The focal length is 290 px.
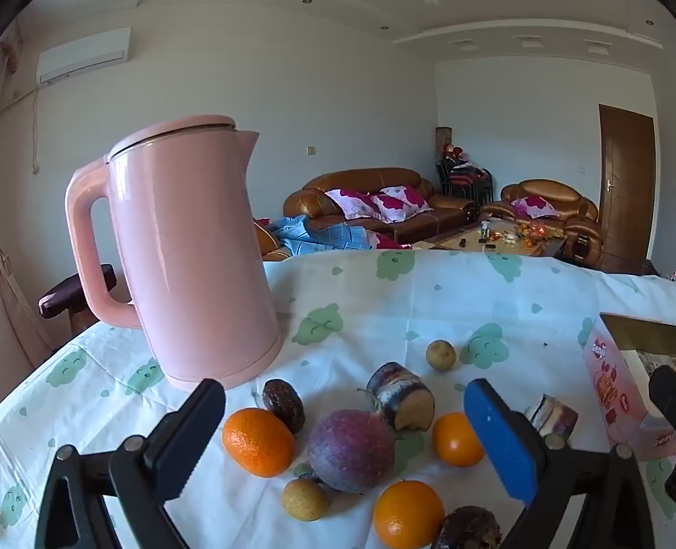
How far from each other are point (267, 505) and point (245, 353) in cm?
13.7

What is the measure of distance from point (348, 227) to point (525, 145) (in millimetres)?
3464

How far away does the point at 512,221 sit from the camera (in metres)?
2.82

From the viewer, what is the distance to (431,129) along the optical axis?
3.99 m

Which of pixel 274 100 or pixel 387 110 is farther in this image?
pixel 387 110

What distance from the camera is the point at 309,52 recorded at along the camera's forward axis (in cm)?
241.4

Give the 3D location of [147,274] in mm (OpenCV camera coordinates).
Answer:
(-153, -4, 197)

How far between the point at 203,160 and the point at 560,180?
4.39 m

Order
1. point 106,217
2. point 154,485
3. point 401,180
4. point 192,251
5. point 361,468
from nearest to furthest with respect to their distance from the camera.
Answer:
point 154,485, point 361,468, point 192,251, point 106,217, point 401,180

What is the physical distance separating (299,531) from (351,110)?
3.51m

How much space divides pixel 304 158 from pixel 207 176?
9.076 ft

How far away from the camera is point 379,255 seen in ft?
1.15

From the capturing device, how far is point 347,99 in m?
2.89

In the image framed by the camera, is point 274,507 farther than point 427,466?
No

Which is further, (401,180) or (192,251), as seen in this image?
(401,180)

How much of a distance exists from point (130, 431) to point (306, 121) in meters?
2.98

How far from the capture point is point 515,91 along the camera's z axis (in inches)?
117.80

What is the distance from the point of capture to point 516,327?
267 mm

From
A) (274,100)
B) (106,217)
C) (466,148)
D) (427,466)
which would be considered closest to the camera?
(427,466)

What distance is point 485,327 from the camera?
27.4 centimetres

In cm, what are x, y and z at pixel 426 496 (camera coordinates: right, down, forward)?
(4.4, 11.0, 10.7)

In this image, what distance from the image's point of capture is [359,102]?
9.886 feet

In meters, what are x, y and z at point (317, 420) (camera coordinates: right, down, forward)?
(-0.016, 0.108, 0.195)
